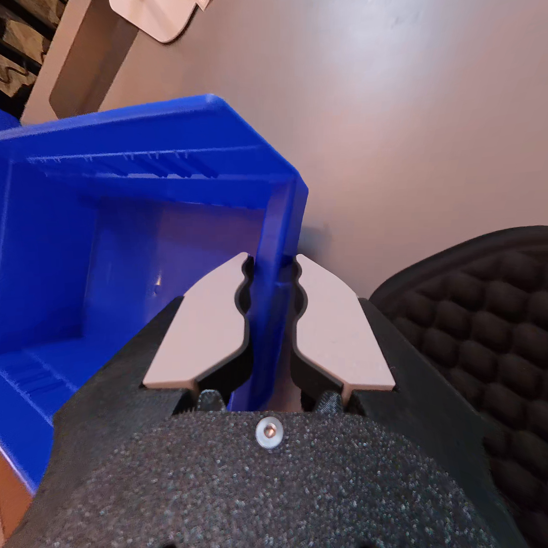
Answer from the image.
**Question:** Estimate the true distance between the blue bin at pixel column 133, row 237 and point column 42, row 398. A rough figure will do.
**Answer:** 16cm

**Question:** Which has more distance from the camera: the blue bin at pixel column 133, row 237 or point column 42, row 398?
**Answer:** the blue bin at pixel column 133, row 237

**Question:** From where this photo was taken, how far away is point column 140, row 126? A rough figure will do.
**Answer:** 11cm

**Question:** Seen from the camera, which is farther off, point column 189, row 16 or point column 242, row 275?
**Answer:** point column 189, row 16

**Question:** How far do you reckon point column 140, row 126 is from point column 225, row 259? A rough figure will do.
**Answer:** 11cm

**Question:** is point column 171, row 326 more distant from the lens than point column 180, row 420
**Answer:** yes

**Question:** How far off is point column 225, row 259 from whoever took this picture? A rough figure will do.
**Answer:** 20cm

